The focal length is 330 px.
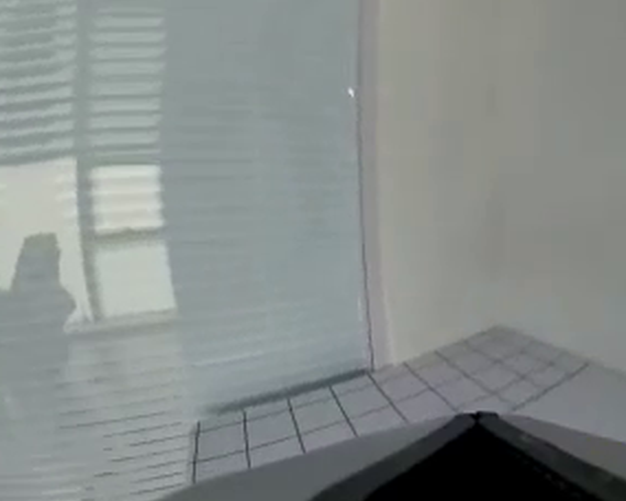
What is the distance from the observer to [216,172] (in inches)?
18.66

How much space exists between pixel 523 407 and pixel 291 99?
54.2cm

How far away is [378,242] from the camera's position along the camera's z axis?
527mm

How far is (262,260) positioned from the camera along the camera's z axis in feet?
1.640

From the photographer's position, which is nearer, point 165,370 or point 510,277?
point 165,370

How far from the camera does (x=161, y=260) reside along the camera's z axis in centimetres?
47.0

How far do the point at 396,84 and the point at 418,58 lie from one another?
69 millimetres

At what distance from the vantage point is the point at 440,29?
0.508 meters

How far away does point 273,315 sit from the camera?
1.678 feet

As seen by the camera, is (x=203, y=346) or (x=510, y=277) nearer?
(x=203, y=346)

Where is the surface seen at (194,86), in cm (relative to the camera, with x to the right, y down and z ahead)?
(-17.0, -21.2, 45.3)

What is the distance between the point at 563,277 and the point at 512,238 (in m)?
0.137

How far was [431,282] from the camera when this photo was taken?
1.811 feet

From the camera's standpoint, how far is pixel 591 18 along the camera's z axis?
33.2 cm

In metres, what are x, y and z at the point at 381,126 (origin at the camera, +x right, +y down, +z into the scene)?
(0.097, -0.198, 0.509)

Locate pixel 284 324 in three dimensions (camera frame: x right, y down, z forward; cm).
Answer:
(-4.5, 10.8, 51.7)

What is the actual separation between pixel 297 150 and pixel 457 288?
0.364 m

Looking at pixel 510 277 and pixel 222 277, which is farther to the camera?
pixel 510 277

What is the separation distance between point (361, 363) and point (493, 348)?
241mm

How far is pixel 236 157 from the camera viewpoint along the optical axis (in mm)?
477

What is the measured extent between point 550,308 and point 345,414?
390 millimetres
